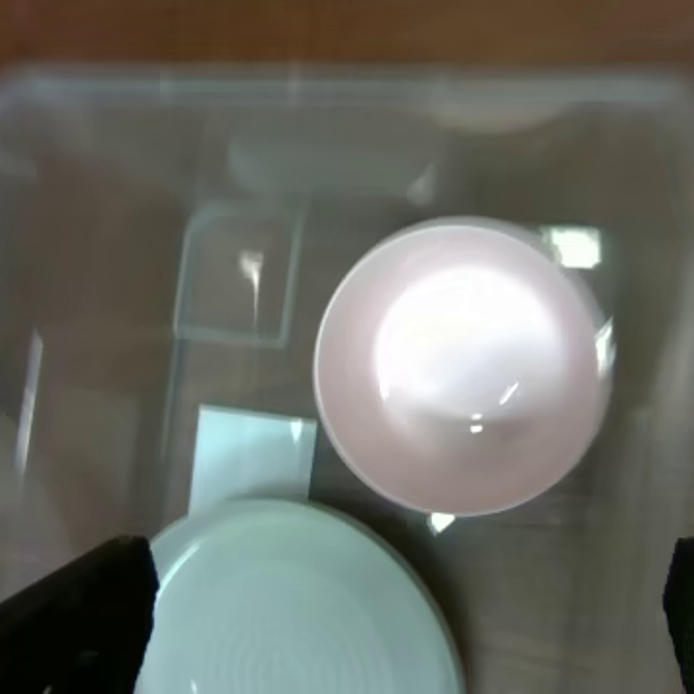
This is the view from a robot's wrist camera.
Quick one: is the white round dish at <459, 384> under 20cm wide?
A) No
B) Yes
B) Yes
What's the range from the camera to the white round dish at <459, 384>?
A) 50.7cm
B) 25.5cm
B) 25.5cm
